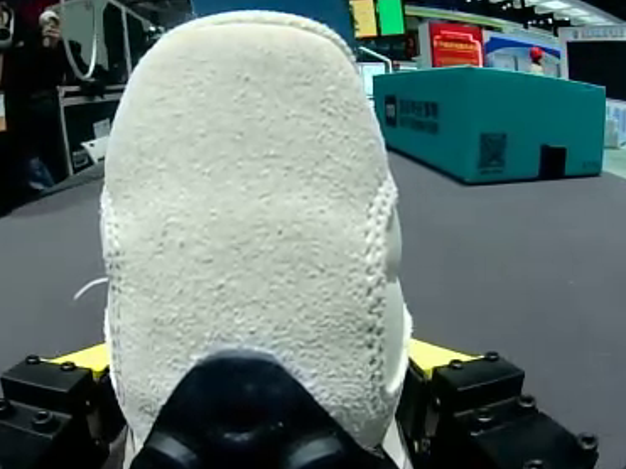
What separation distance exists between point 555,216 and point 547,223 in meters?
0.03

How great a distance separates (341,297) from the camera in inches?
2.54

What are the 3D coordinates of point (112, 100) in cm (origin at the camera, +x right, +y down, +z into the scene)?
(-136.9, -92.7, 206.9)

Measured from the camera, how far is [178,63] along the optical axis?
0.06m

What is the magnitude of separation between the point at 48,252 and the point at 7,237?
10.5 cm

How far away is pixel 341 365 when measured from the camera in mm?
64

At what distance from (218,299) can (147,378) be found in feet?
0.07

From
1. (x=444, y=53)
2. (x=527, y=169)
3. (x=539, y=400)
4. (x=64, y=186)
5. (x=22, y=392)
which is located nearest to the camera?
(x=22, y=392)

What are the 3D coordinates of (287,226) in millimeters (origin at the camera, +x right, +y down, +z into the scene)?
(-4, -1, 63)

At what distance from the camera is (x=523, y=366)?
0.13m

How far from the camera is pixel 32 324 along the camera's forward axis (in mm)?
159

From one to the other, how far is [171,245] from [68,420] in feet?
0.16

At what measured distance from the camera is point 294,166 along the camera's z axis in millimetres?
64

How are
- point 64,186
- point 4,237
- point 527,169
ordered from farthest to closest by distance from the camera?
point 64,186 > point 527,169 > point 4,237

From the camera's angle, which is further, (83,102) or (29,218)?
(83,102)

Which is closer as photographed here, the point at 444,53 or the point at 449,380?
the point at 449,380

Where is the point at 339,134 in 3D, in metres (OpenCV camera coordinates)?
(0.005, -0.019, 0.066)

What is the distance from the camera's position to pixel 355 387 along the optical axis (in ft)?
0.21

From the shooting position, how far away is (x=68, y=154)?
1625 mm

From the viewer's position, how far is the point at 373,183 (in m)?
0.07

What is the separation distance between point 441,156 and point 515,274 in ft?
0.92

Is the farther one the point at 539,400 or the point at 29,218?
the point at 29,218

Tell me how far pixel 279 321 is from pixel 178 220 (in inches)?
1.02
